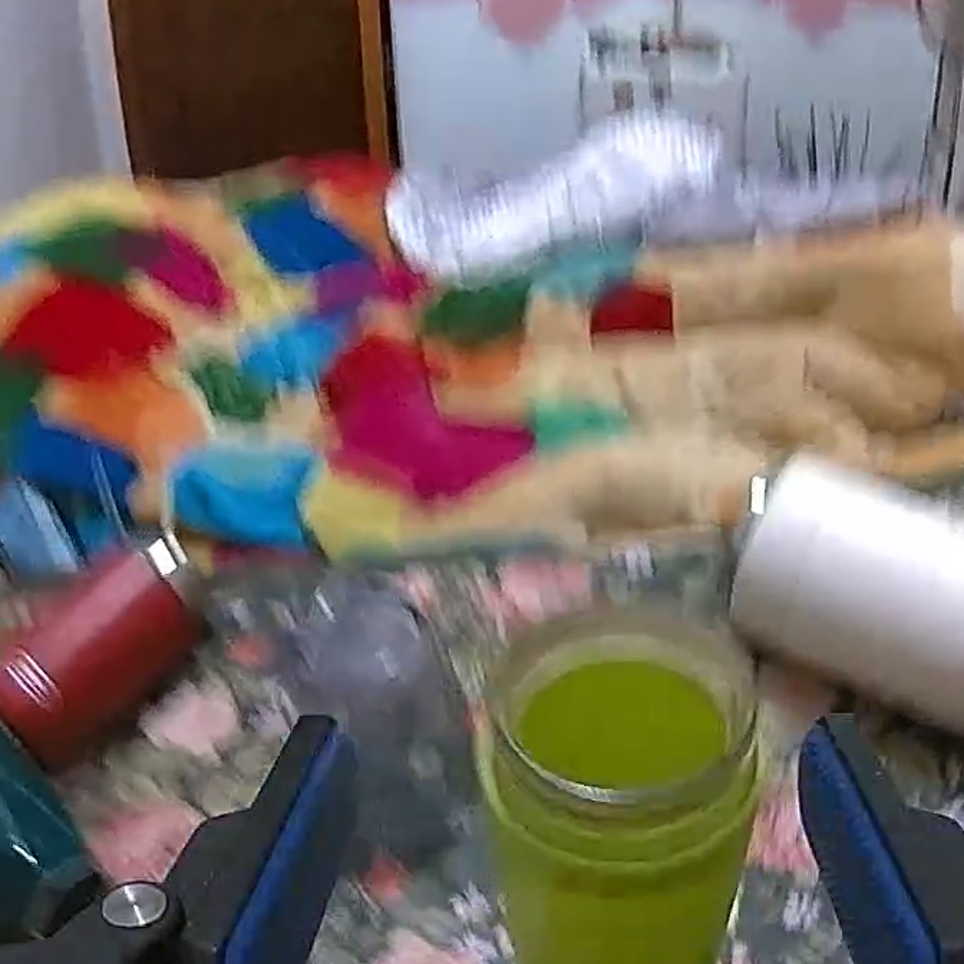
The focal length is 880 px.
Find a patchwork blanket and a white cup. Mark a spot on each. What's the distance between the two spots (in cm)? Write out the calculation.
Patchwork blanket: pixel (436, 362), depth ≈ 80.3 cm
White cup: pixel (895, 591), depth ≈ 33.9 cm
Offset in the image plane ≈ 31.0 cm
Depth offset = 80.3 - 33.9 = 46.4 cm
Straight-line distance = sqrt(offset in the image plane^2 + depth offset^2) = sqrt(31.0^2 + 46.4^2) = 55.8 cm
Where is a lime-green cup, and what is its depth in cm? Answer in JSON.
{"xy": [623, 849], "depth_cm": 15.9}
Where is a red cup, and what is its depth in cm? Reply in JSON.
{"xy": [92, 649], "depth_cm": 35.4}
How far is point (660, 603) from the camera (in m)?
0.435
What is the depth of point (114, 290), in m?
0.764
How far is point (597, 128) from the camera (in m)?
1.791
